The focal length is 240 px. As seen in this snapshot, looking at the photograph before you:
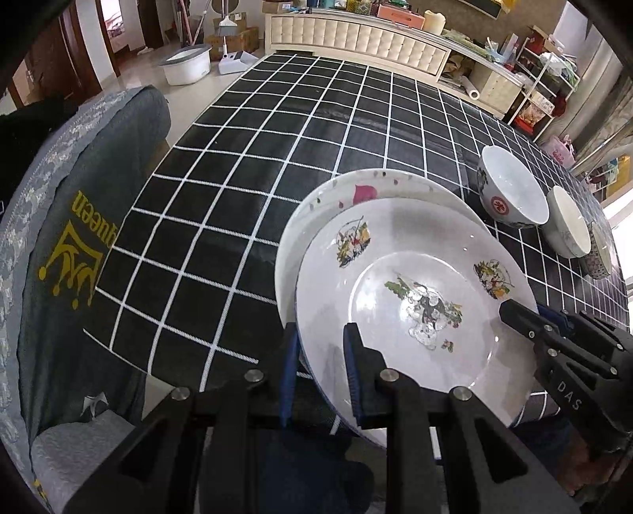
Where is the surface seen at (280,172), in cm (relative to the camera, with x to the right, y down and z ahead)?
(-3.7, -8.7, 21.5)

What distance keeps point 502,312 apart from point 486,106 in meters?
1.749

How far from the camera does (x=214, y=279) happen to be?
171mm

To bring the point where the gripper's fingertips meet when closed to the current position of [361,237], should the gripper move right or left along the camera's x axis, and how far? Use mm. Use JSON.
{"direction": "right", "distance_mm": 26}

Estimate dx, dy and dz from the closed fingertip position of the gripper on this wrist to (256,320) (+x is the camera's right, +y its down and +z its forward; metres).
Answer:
(-0.045, 0.004, 0.033)

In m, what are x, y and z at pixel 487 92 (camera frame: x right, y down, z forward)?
(1.075, -1.113, 0.971)

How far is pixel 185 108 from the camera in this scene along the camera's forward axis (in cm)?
86.8

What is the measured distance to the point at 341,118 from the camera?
0.845ft

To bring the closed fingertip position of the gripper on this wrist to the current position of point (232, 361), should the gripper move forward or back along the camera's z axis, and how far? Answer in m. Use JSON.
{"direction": "forward", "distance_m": 0.020}

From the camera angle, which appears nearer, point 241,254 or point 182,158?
point 241,254

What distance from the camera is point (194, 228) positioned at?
18.5 centimetres

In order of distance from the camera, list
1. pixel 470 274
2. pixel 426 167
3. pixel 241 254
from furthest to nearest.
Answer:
pixel 426 167 → pixel 241 254 → pixel 470 274

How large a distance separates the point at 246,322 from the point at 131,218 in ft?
0.527

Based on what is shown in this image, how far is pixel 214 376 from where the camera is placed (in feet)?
0.472

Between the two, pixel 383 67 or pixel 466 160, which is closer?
pixel 466 160

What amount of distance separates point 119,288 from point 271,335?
5.69 inches

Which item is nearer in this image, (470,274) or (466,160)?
(470,274)

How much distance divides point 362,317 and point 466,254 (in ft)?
0.293

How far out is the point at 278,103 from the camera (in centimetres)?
26.1

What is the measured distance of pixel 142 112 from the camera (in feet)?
1.047

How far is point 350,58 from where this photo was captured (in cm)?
104.1

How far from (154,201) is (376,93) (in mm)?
335

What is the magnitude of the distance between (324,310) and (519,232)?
274mm

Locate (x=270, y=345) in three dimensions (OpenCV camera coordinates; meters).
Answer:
(-0.034, 0.055, 0.158)

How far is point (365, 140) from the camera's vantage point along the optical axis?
0.801ft

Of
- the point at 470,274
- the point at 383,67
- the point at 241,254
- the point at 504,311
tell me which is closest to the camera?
the point at 504,311

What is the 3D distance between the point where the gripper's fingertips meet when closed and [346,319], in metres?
0.016
